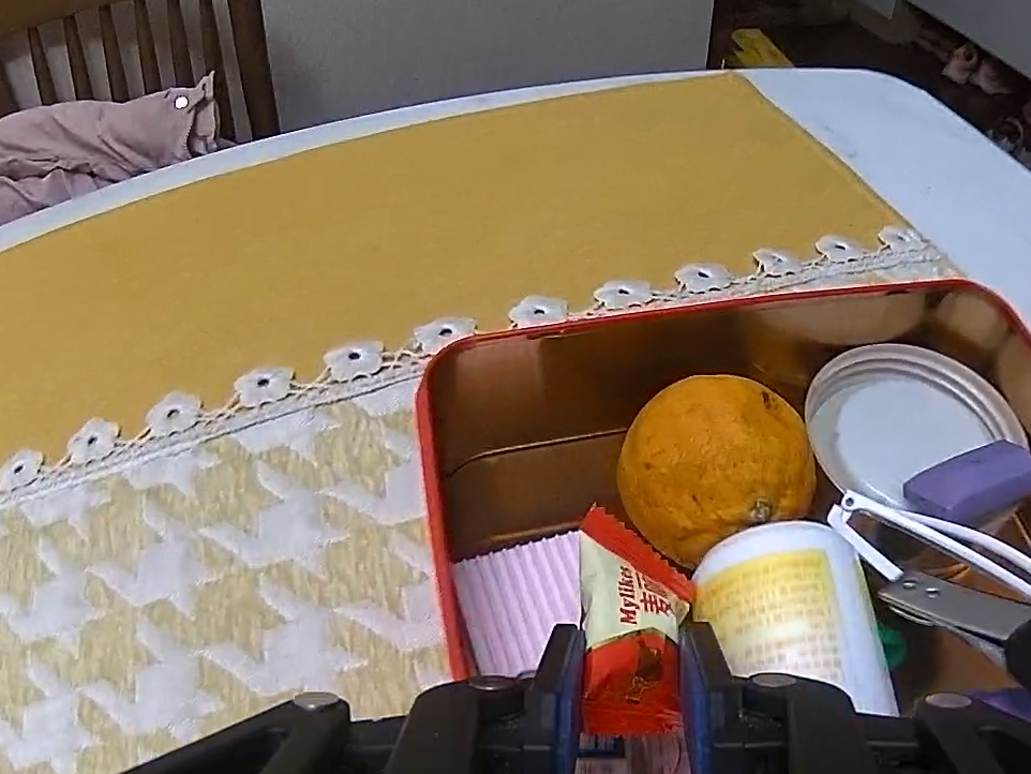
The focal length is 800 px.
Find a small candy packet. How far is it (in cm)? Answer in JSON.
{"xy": [634, 597], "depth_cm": 16.0}
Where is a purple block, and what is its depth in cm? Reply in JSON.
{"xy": [986, 480], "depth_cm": 21.4}
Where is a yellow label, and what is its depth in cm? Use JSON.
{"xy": [772, 611], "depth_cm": 17.9}
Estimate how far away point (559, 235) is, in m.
0.336
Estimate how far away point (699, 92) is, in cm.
42.8
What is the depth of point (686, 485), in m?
0.201
